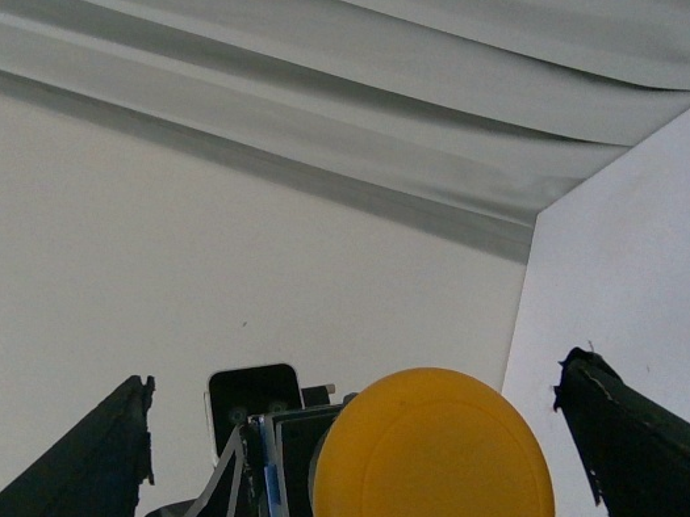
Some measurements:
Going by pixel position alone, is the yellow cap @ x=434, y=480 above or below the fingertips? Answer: below
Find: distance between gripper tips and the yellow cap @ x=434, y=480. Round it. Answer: 3 cm
